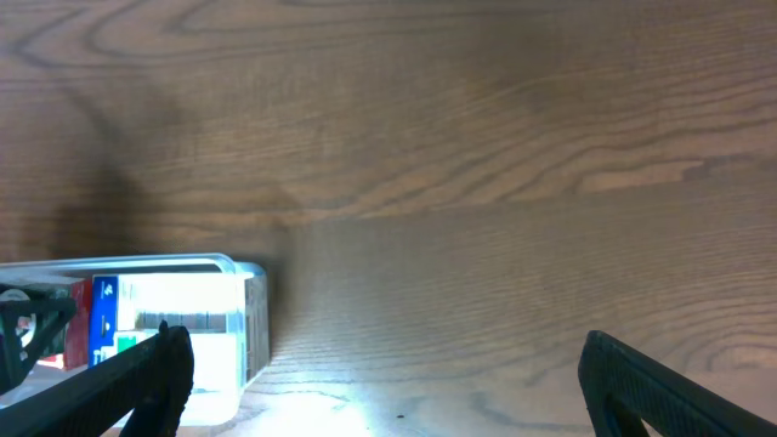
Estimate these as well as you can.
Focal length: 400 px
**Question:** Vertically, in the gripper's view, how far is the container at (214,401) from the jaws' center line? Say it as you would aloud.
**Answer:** twenty-two centimetres down

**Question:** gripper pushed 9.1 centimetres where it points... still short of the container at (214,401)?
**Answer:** yes

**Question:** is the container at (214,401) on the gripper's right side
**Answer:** no

